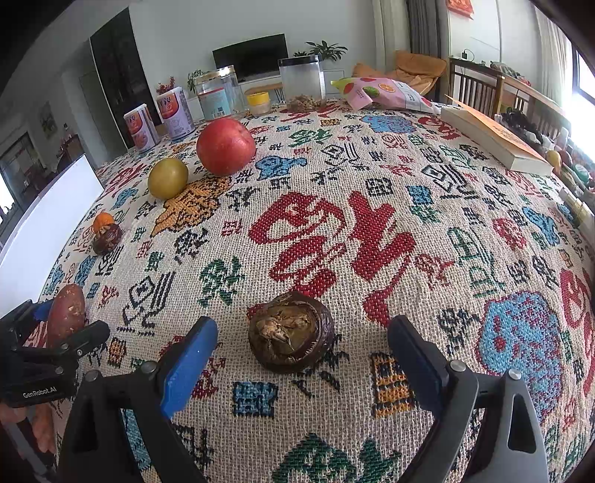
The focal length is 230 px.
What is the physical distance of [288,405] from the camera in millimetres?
95

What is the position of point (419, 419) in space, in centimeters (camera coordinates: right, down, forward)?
(5.7, 7.9, 7.9)

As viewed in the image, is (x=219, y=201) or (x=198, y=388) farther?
(x=219, y=201)

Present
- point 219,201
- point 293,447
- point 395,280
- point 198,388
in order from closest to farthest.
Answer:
point 293,447 < point 198,388 < point 395,280 < point 219,201

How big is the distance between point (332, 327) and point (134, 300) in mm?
156

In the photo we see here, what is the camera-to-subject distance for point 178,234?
0.625 ft

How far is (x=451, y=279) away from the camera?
125mm

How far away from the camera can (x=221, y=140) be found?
0.201 metres

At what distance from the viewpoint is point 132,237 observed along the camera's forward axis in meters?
0.202

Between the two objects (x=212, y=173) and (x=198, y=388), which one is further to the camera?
(x=212, y=173)

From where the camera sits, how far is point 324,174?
7.88 inches

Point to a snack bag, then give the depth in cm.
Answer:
(383,93), 31.9 cm

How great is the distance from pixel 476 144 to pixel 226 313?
0.397 m

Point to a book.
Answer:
(494, 139)

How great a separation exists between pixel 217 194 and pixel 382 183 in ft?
0.524

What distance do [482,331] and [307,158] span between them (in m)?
0.231

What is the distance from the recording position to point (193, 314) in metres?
0.135

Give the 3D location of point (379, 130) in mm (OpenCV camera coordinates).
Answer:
(112, -179, 278)

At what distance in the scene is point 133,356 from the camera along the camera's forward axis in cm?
11.6

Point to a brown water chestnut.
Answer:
(290, 330)
